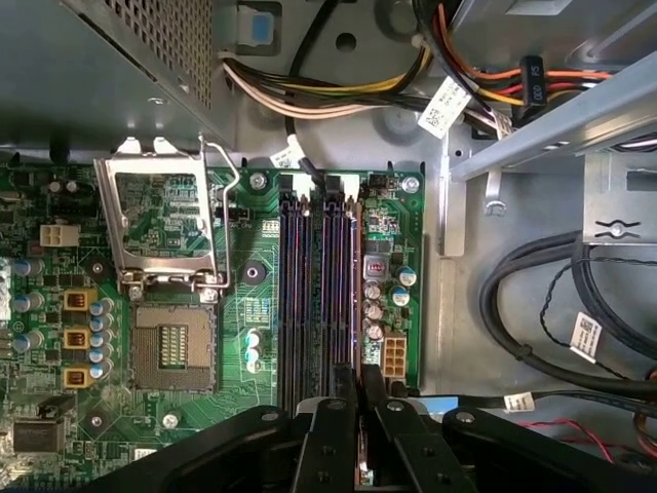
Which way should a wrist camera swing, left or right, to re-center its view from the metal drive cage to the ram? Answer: left
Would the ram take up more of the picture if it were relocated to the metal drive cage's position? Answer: yes
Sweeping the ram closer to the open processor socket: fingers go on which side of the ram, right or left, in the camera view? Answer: right
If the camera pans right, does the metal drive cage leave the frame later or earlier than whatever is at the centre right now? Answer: later
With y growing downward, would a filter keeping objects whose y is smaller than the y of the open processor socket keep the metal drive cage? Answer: yes
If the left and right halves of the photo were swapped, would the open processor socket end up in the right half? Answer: yes
